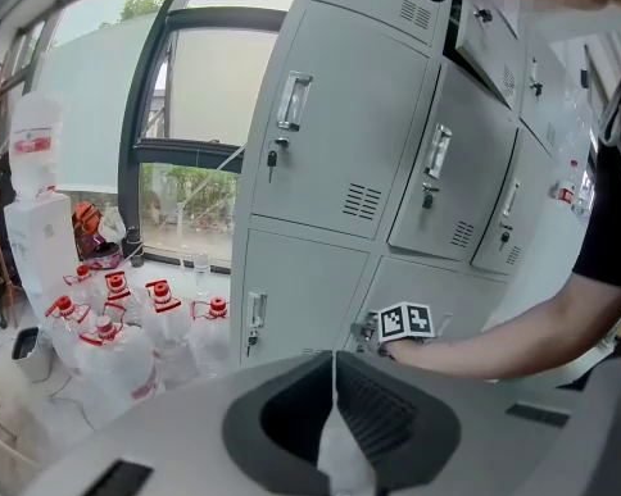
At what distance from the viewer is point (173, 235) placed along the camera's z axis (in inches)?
48.74

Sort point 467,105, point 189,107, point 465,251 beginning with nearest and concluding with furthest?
point 467,105, point 465,251, point 189,107

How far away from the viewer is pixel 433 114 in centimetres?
30.4

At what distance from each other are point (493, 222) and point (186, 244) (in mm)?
1685

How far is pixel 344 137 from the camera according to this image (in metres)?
0.330

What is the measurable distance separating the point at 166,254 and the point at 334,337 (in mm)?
1222

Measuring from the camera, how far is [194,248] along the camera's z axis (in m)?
1.338

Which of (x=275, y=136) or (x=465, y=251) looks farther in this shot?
(x=465, y=251)

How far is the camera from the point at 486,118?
300mm

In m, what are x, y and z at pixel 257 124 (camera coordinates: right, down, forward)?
(-0.098, -0.220, 0.313)

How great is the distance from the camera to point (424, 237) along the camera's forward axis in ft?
1.312

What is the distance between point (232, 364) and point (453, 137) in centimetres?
83.2

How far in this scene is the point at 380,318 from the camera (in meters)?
0.357

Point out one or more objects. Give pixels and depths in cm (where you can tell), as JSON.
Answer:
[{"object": "lower-row locker door", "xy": [440, 283], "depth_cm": 46.5}, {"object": "water bottles", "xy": [112, 337]}, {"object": "window", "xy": [189, 92]}]

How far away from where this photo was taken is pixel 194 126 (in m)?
1.054

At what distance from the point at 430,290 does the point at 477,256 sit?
175mm

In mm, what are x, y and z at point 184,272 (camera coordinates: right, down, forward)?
(-771, 142, 1080)
